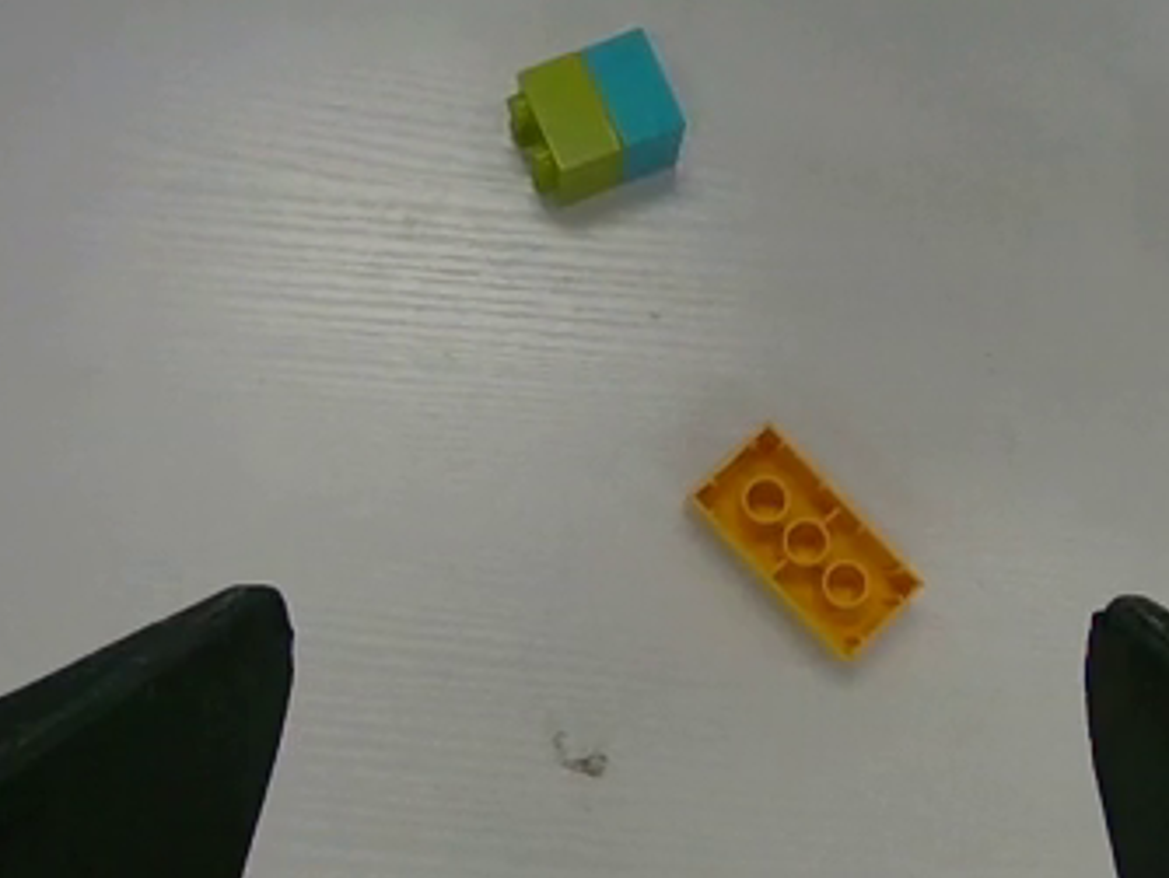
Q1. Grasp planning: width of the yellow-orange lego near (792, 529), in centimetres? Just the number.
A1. 3.1

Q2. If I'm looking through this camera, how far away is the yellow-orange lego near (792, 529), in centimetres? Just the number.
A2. 38.3

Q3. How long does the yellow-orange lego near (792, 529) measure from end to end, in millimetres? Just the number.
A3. 63

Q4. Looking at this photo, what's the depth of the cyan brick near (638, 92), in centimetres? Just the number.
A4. 38.1

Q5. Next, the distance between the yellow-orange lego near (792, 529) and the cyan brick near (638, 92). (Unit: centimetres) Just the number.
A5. 12.9

